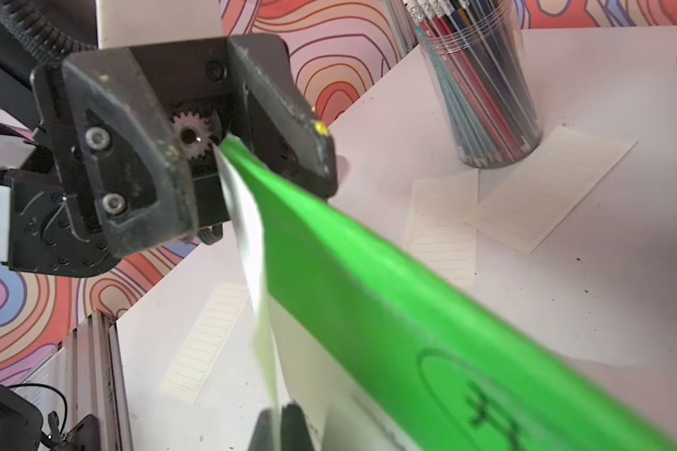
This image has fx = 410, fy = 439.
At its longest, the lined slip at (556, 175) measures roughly 139 mm.
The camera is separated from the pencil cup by 364 mm.
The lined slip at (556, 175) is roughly 68 mm across.
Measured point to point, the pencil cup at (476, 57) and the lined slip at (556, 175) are 132 mm apart.
